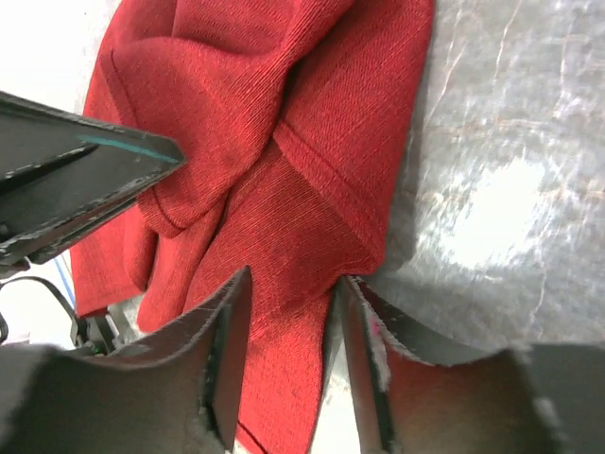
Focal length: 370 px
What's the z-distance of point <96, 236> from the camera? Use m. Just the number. 0.30
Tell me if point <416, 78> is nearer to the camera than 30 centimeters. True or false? True.
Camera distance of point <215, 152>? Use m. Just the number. 0.16
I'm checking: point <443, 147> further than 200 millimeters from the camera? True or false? False.
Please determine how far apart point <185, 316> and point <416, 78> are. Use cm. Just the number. 11
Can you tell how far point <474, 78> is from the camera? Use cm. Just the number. 12
